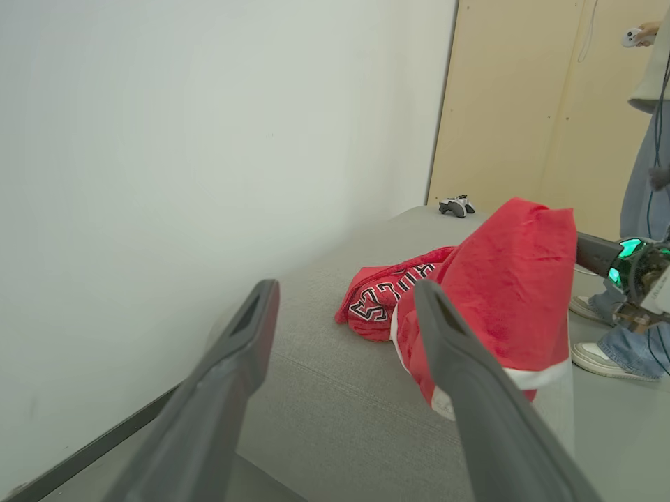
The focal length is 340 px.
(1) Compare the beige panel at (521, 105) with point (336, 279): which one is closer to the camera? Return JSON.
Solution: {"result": "point (336, 279)"}
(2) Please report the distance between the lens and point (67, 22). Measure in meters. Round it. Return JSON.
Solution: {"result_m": 0.51}
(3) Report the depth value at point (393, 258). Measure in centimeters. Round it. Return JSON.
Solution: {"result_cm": 80}
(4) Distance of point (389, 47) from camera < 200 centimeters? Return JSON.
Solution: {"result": true}
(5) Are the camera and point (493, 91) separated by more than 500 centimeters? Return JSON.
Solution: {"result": false}
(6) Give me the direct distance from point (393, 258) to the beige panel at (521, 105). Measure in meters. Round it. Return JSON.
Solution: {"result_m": 1.61}
